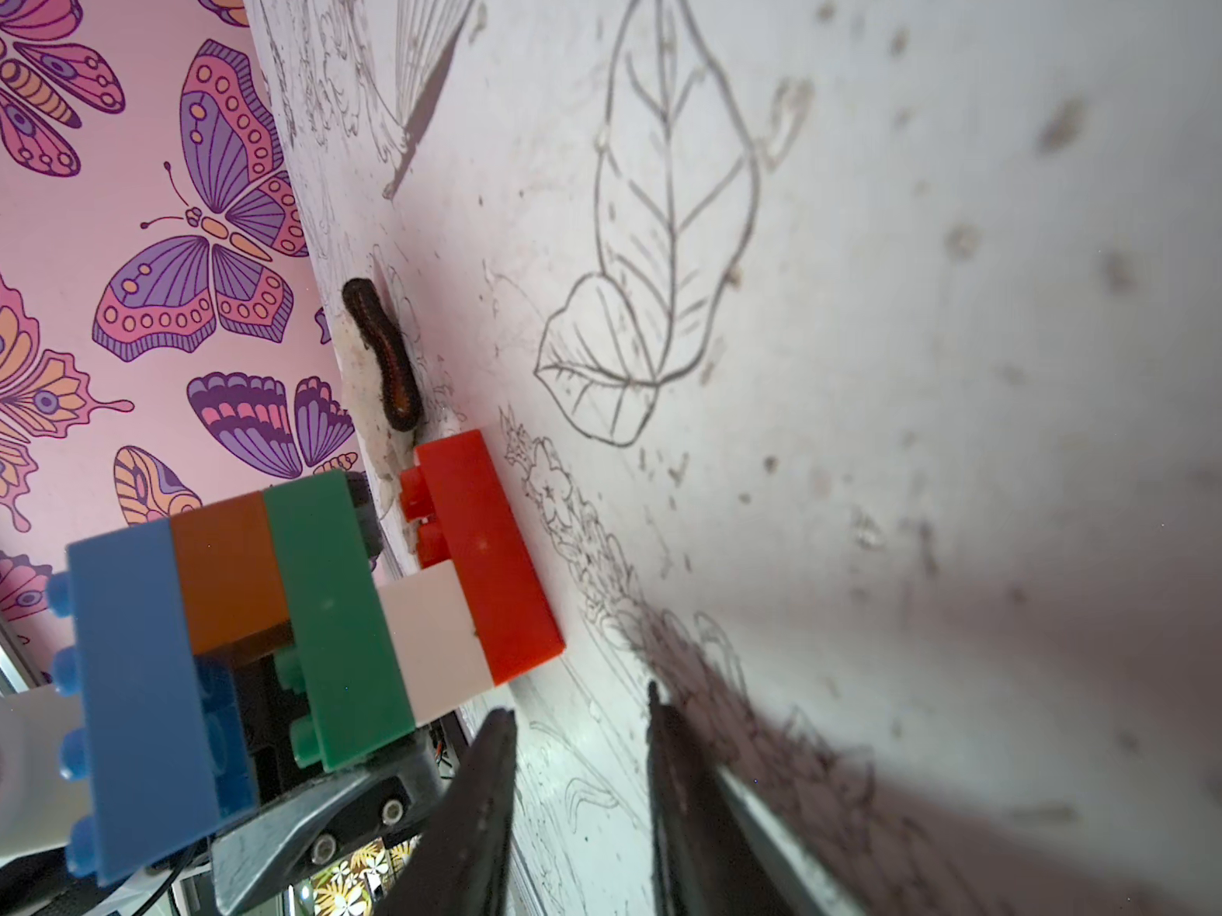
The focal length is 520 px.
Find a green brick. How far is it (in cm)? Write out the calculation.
Location: (351, 671)
Endpoints: (283, 483), (360, 758)
Size in the image = √((360 − 283)² + (758 − 483)²) = 286 px
Actual size ≈ 6.3 cm
Distance = focal length × actual size / size in the image = 520 × 6.3 / 286 = 11.5 cm
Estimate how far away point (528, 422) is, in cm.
11.8
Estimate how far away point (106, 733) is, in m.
0.103
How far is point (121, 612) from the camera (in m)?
0.111
